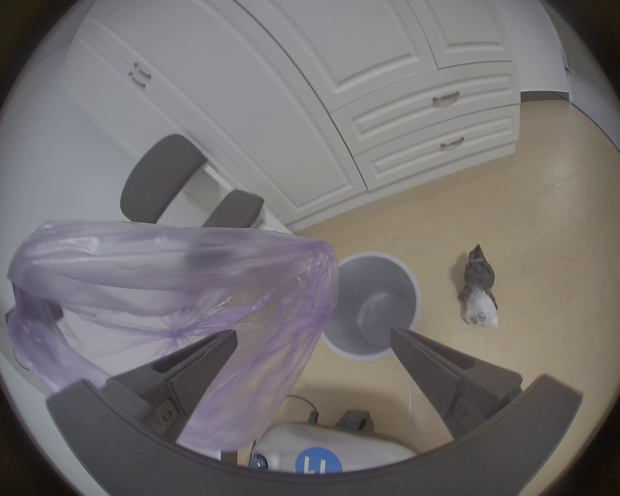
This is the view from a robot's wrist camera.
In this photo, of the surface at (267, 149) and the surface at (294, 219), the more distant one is the surface at (294, 219).
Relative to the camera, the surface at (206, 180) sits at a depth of 25.6 in.
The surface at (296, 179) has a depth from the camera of 26.4 in.
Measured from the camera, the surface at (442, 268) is 17.6 in away.
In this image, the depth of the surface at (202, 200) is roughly 29.6 in.
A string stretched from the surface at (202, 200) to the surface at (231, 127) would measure 16.9 in.
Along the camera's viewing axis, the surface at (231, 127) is 18.8 in out.
